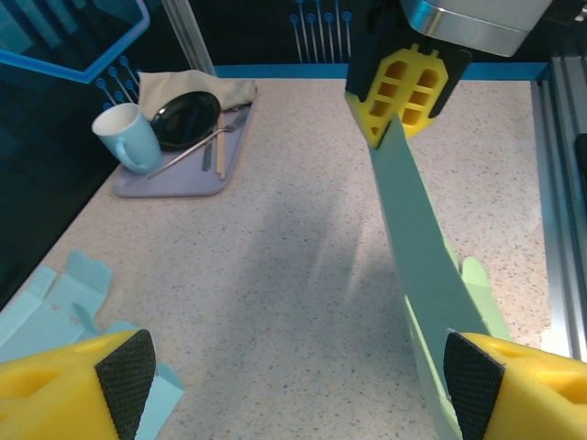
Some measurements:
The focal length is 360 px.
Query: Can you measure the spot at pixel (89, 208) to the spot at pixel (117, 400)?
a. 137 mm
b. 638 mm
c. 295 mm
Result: b
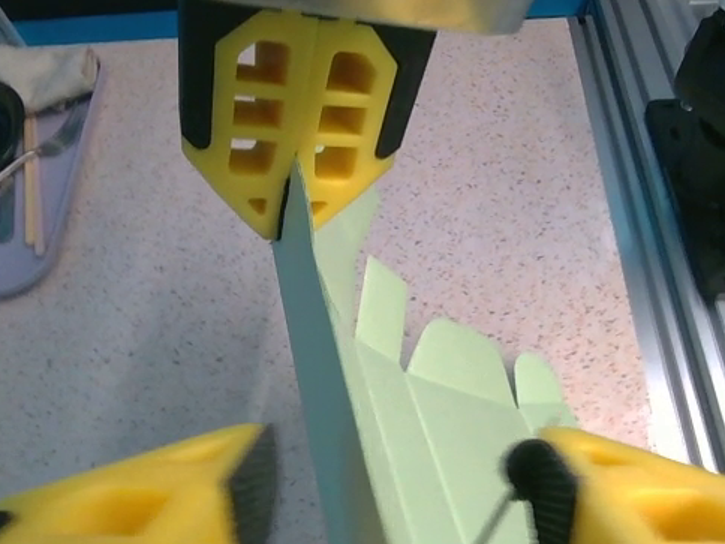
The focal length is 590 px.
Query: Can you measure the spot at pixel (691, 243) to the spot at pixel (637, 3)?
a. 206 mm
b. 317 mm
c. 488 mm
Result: b
